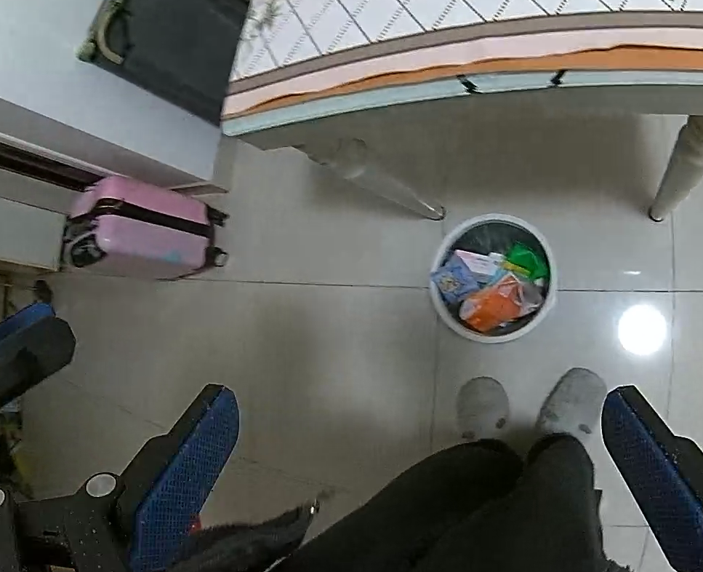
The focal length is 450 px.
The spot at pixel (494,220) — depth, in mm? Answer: roughly 837 mm
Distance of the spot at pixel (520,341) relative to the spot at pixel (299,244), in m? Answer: roughly 0.706 m
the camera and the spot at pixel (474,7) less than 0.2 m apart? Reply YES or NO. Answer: NO
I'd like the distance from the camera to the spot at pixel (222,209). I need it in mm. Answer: roughly 1549 mm
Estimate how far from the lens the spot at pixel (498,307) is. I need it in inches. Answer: roughly 31.9 in
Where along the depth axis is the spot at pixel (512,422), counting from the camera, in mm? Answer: roughly 1011 mm
